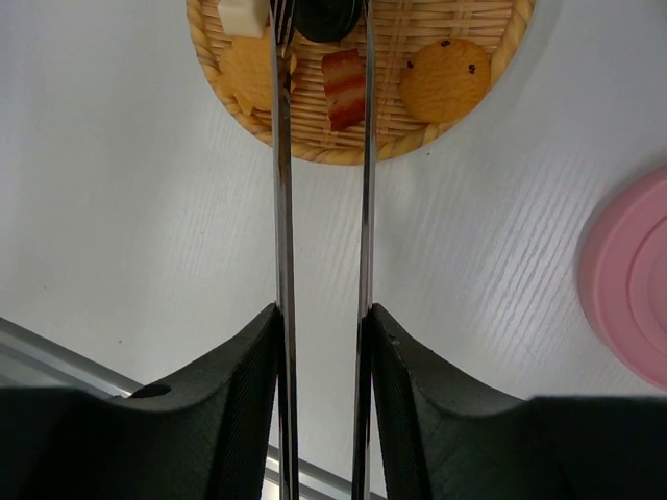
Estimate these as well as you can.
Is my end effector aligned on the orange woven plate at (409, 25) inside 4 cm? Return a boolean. False
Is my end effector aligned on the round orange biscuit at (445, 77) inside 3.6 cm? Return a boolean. False
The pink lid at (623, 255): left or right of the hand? Right.
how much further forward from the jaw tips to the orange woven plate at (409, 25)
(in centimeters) Approx. 14.1 cm.
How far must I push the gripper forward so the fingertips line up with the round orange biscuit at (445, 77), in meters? Approx. 0.106 m.
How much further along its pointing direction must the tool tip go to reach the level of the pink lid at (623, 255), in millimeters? Approx. 44 mm.
